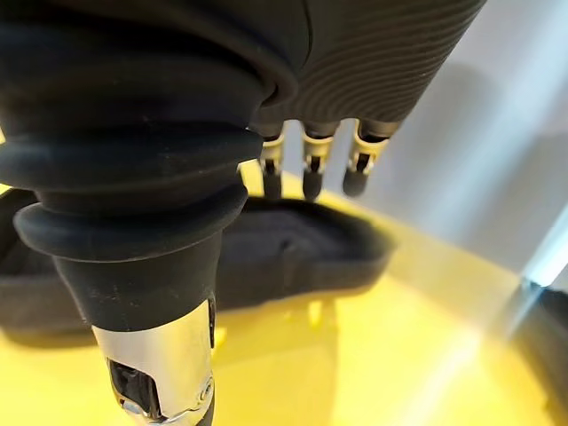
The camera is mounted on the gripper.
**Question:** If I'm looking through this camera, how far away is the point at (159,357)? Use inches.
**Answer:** Maybe 2.9 inches.

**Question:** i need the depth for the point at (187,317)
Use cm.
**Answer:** Looks like 7.5 centimeters.

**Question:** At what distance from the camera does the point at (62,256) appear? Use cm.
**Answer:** I'd estimate 5.6 centimeters.

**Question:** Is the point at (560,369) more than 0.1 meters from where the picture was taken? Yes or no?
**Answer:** Yes.

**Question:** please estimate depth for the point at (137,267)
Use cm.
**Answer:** Looks like 6.1 centimeters.

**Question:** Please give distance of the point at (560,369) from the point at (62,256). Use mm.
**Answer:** Around 314 millimeters, point to point.

